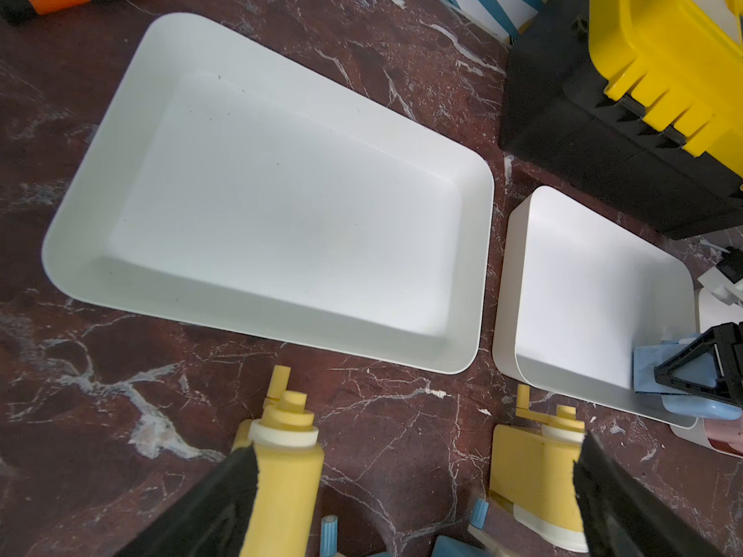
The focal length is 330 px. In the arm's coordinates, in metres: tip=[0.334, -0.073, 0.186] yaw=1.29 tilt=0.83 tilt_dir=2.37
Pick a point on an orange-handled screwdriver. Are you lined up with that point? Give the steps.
Orange-handled screwdriver: at (37, 2)
Going straight down, the gripper lands at: (309, 400)
Error right in the image ≈ -0.187 m
Error up in the image ≈ 0.234 m
Image right, in the arm's axes = (cos(yaw), sin(yaw)) = (cos(1.29), sin(1.29)) = (0.277, 0.961)
Image up, in the arm's axes = (-sin(yaw), cos(yaw)) = (-0.961, 0.277)
Move = error right × image right + error up × image up = -0.187 × (0.277, 0.961) + 0.234 × (-0.961, 0.277) = (-0.277, -0.115) m
Target = tip + move = (0.334, -0.073) + (-0.277, -0.115) = (0.057, -0.188) m
Distance to move = √((-0.277)² + (-0.115)²) = 0.300 m
Lined up (within 0.02 m)? 0.300 ≥ 0.02, so no
